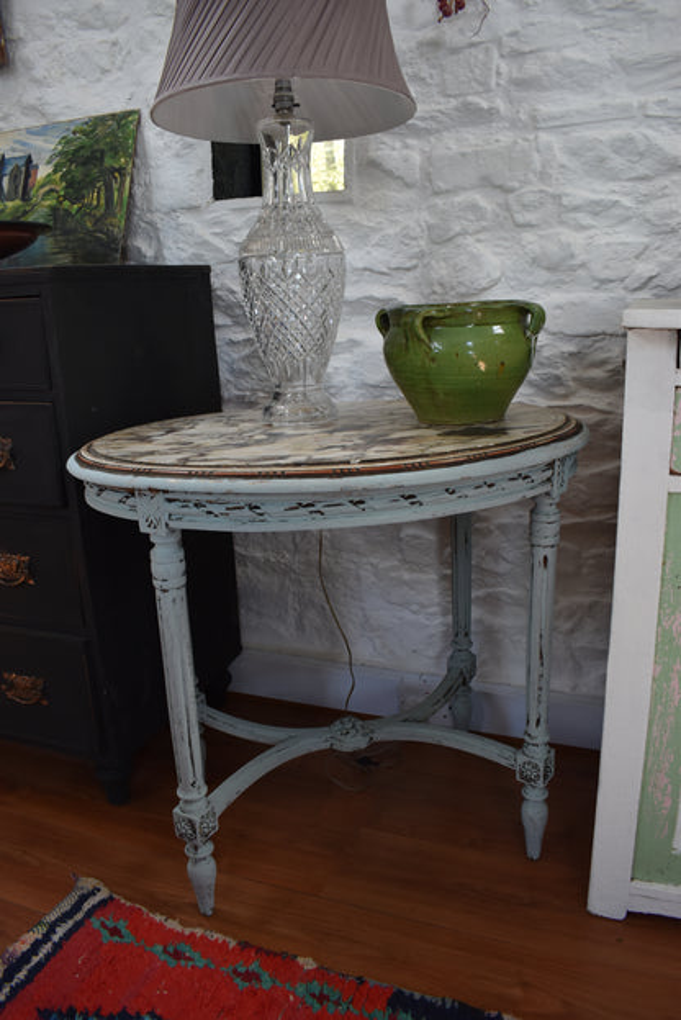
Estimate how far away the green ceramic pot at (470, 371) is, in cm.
112.2
